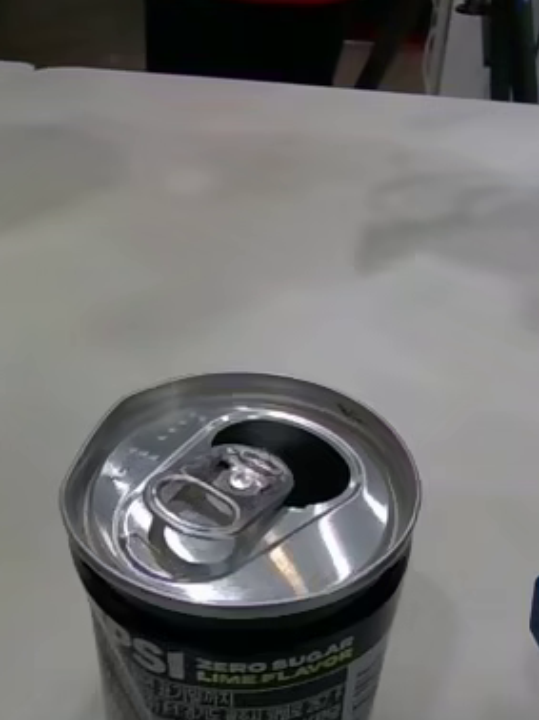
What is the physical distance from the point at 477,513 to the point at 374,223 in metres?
0.259

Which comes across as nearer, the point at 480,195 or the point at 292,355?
the point at 292,355

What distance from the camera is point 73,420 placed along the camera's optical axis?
0.961 ft

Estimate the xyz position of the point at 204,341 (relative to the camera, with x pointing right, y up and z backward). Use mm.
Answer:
(-30, 8, -346)

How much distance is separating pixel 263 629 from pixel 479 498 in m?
0.185

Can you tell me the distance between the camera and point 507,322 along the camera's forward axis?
0.370 meters

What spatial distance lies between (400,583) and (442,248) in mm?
362

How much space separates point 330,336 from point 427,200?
0.198 m

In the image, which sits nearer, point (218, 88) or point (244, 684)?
point (244, 684)

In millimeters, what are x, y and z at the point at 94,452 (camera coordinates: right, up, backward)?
(-27, -14, -113)

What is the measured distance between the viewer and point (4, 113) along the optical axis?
26.09 inches

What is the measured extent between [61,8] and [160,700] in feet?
16.497

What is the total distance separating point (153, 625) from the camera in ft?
0.309

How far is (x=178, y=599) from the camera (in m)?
0.092

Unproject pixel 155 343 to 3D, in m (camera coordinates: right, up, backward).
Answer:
(-0.052, 0.007, -0.343)

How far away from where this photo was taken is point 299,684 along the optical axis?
99 mm

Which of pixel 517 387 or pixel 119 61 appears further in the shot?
pixel 119 61

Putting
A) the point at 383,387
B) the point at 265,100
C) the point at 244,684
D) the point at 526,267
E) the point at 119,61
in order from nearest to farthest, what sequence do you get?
the point at 244,684
the point at 383,387
the point at 526,267
the point at 265,100
the point at 119,61

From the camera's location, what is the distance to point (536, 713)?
0.625ft

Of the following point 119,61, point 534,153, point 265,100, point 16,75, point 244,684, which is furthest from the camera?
point 119,61

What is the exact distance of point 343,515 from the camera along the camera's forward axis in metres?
0.106

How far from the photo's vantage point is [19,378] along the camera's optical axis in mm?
317

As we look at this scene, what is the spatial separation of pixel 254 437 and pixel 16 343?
250 millimetres
